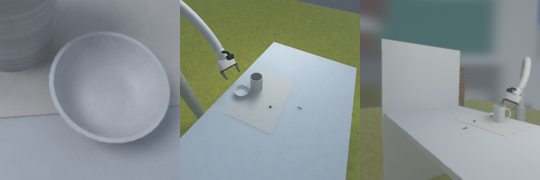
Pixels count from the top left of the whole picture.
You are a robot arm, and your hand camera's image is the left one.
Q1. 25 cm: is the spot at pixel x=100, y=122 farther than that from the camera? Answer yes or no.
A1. No.

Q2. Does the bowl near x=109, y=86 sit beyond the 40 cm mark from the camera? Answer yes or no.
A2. No.

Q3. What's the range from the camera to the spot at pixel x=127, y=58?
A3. Approximately 20.9 cm.

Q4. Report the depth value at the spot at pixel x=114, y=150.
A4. Approximately 19.2 cm.

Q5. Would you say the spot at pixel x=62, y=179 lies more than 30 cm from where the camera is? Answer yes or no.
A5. No.

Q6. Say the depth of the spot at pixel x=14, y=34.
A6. Approximately 16.4 cm.

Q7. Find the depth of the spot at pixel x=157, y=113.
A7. Approximately 18.2 cm.

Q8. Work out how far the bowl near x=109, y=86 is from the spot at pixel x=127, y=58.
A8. Approximately 2.8 cm.

